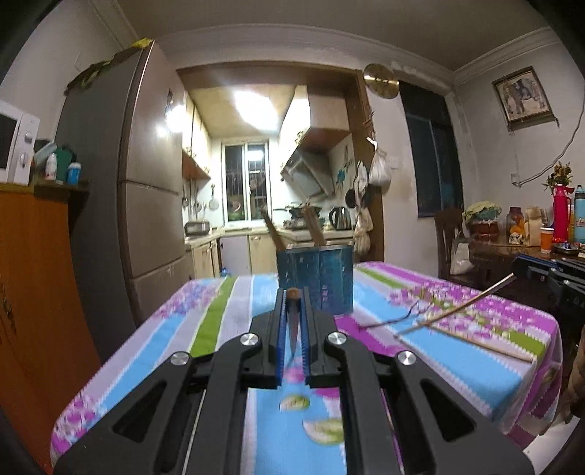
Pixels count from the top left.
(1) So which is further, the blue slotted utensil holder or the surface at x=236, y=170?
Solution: The surface at x=236, y=170
